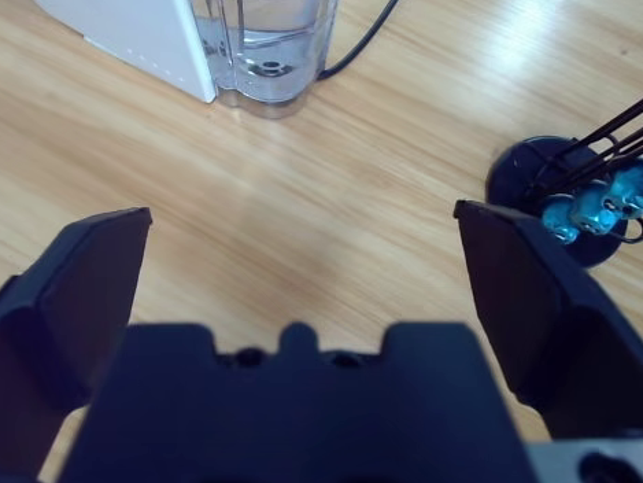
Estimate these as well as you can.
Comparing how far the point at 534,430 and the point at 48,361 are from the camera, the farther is the point at 534,430.
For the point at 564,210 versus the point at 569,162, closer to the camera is the point at 564,210.
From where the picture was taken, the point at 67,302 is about 0.08 m away.
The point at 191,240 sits 0.30 m from the camera.
